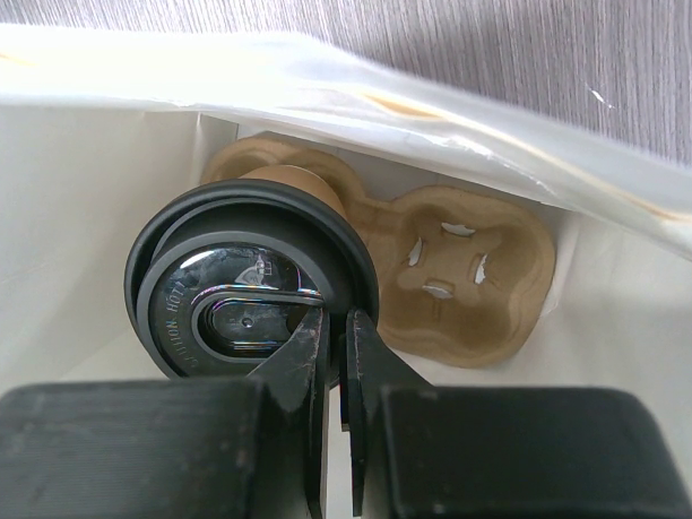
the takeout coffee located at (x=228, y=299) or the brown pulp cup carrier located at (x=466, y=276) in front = The takeout coffee
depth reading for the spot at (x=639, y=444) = 0.031m
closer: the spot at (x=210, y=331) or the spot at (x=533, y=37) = The spot at (x=210, y=331)
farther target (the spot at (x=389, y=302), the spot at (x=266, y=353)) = The spot at (x=389, y=302)
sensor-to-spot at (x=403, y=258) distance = 0.304m
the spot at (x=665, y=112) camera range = 0.254m
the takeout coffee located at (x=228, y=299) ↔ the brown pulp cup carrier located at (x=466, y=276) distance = 0.200m
